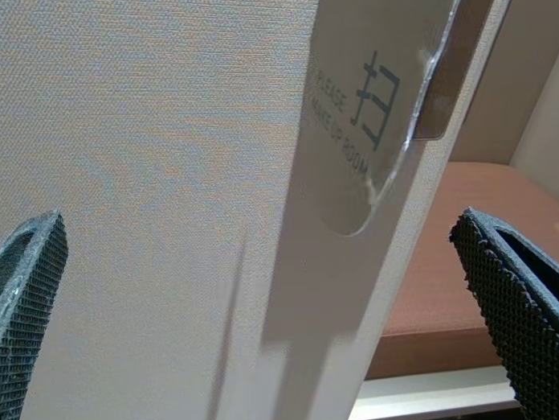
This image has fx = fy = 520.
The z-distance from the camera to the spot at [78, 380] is 343 millimetres.
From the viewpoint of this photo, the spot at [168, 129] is 273 millimetres away.
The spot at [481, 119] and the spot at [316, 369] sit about 837 millimetres from each other.
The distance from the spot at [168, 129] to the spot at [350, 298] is 191 millimetres.
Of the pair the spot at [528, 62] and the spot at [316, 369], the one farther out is the spot at [528, 62].
